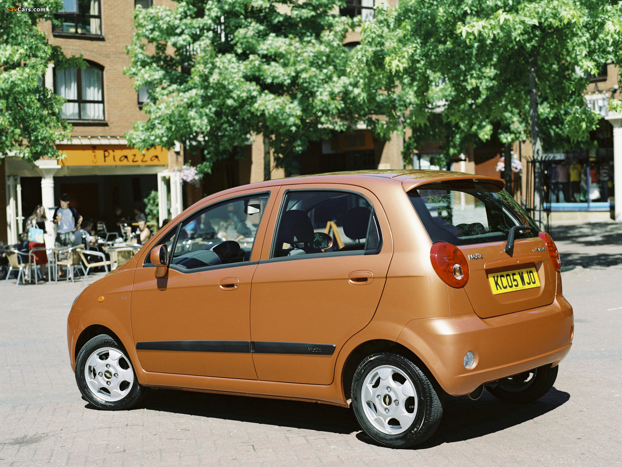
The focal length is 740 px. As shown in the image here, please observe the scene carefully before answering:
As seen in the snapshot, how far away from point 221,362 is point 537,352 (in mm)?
2030

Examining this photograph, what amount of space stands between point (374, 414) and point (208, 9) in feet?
56.4

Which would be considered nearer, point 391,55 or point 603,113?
point 391,55

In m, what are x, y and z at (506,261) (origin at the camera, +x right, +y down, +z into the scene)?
(1.17, 0.17, 4.40)

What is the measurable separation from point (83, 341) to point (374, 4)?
2657cm

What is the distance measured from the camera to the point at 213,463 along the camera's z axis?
421 centimetres

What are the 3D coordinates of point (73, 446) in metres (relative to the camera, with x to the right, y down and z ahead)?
(-1.50, 1.35, 4.65)

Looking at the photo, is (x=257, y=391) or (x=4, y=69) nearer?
(x=257, y=391)

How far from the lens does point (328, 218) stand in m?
4.98

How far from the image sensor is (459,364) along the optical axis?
4051mm

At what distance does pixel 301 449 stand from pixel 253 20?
17573mm

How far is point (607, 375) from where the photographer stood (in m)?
5.92

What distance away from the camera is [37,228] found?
55.5ft

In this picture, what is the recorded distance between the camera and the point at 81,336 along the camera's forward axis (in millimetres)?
5734

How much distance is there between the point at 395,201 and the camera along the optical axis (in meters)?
4.33

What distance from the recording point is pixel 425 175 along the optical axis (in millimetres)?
4598

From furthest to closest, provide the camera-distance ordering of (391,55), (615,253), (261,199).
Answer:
(615,253) → (391,55) → (261,199)

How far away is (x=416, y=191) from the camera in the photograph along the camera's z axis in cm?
439

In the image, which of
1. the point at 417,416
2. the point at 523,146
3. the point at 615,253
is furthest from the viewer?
the point at 523,146

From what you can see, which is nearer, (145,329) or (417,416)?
(417,416)

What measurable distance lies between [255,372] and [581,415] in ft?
7.15

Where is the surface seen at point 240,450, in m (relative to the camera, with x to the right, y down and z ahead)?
(-0.43, 1.30, 4.43)

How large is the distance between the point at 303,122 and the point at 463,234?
16320 mm
